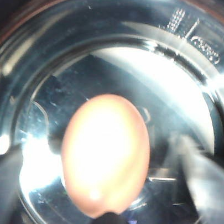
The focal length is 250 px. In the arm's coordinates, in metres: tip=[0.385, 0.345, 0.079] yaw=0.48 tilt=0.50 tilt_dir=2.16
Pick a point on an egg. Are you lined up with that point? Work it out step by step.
Egg: pixel (105, 153)
Where the gripper would land: (105, 148)
Gap right in the picture ≈ 0.001 m
Gap up in the picture ≈ 0.000 m
Picture right, in the arm's axes = (cos(yaw), sin(yaw)) = (cos(0.48), sin(0.48)) = (0.887, 0.462)
Picture up, in the arm's axes = (-sin(yaw), cos(yaw)) = (-0.462, 0.887)
Move = gap right × picture right + gap up × picture up = 0.001 × (0.887, 0.462) + 0.000 × (-0.462, 0.887) = (0.001, 0.000) m
New position = tip + move = (0.385, 0.345) + (0.001, 0.000) = (0.386, 0.345) m
Length of the move = √(0.001² + 0.000²) = 0.001 m
Lined up (within 0.02 m)? 0.001 < 0.02, so yes
